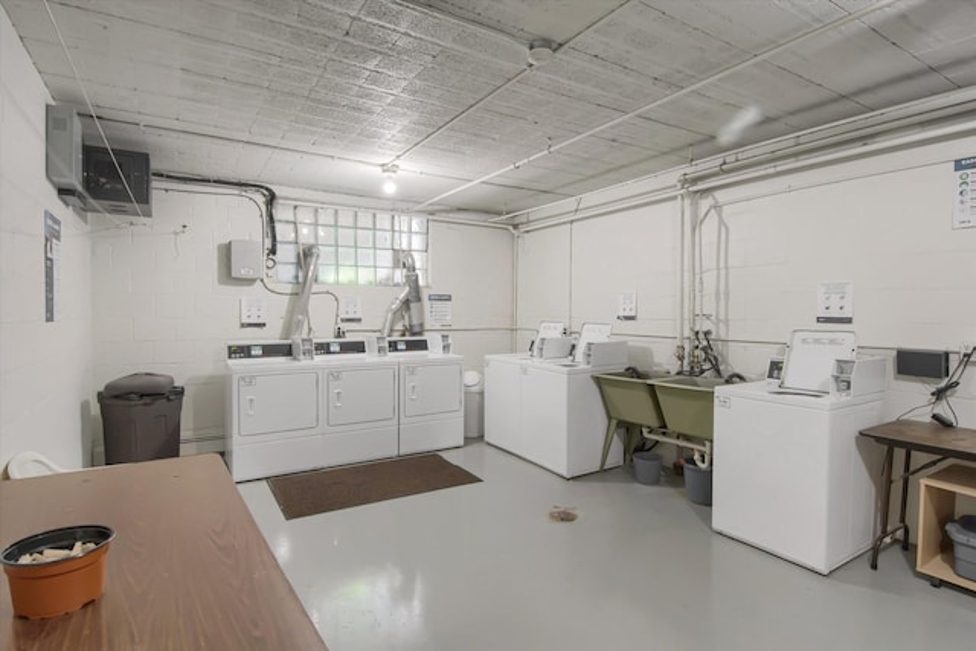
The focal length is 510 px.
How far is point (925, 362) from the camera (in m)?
2.96
